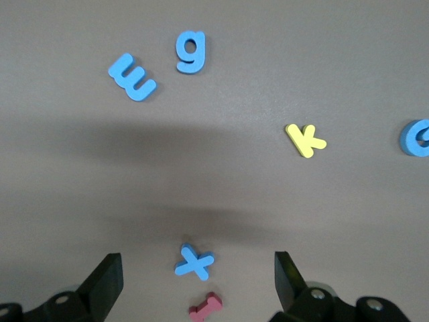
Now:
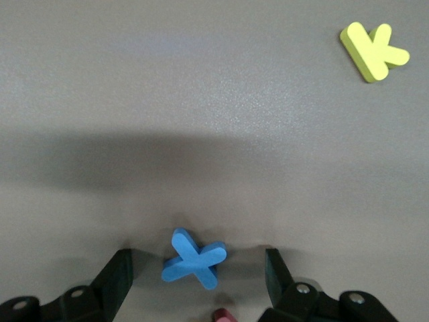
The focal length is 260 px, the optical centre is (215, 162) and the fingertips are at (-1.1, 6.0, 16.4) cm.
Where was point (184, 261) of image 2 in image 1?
[188, 263]
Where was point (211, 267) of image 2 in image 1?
[205, 267]
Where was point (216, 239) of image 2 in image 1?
[208, 249]
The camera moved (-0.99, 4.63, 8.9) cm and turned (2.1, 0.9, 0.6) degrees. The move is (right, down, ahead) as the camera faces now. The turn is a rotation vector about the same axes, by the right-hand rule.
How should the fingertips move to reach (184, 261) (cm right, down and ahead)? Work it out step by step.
Match in image 1: (188, 263)
Lens distortion: small
Corrected for the turn = (188, 263) rotated by (-2.1, -0.9, -0.6) degrees = (185, 275)
Disparity in y = 275 − 261 = 14 px
Pixels from centre = 275 − 162 = 113 px
Depth = (focal length × move down − pixels from centre × move ahead) / disparity = (260 × 4.63 − 113 × 8.9) / 14 = (1203.8 − 1005.7) / 14 = 198.1 / 14 = 14.2 cm
Right of the camera = (x − centre x) × depth / focal length = (184 − 215) × 14.2 / 260 = -1.7 cm
Down from the camera = (y − centre y) × depth / focal length = (261 − 162) × 14.2 / 260 = 5.4 cm
Offset = (right, down, depth) − fingertips = (-1.7, 5.4, 14.2) − (-1.1, 6.0, 16.4) = (-0.6, -0.6, -2.2) cm
Is that point where the fingertips would close? maybe
